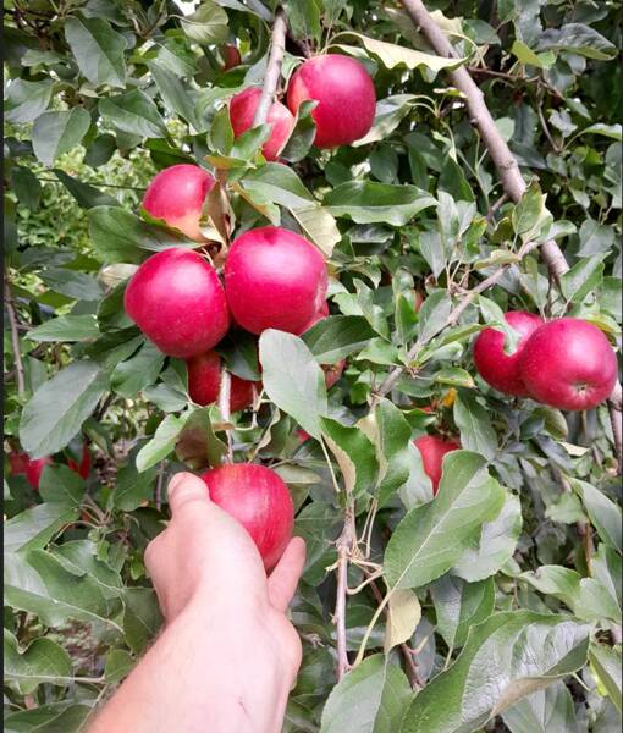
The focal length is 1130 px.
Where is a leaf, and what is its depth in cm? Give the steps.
Position in the image: (442, 523)
Edge pixels: (392, 587), (484, 461)
Size in pixels = sqrt((484 - 392)**2 + (587 - 461)**2) = 156 px
Real size ~ 9.2 cm
Distance from the camera = focal length * real size / size in pixels = 1130 * 9.2 / 156 = 66.6 cm
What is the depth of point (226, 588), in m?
0.618
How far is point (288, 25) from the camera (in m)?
0.865
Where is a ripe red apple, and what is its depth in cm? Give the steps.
Position in the image: (274, 280)
Edge pixels: (254, 230), (297, 334)
Size in pixels = sqrt((297 - 254)**2 + (334 - 230)**2) = 113 px
Real size ~ 7.0 cm
Distance from the camera = focal length * real size / size in pixels = 1130 * 7.0 / 113 = 70.0 cm
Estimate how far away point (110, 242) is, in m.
0.739
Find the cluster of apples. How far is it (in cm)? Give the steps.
Position in the image: (549, 361)
Edge pixels: (474, 348), (616, 373)
Size in pixels = sqrt((616 - 474)**2 + (373 - 348)**2) = 144 px
Real size ~ 11.0 cm
Distance from the camera = focal length * real size / size in pixels = 1130 * 11.0 / 144 = 86.3 cm
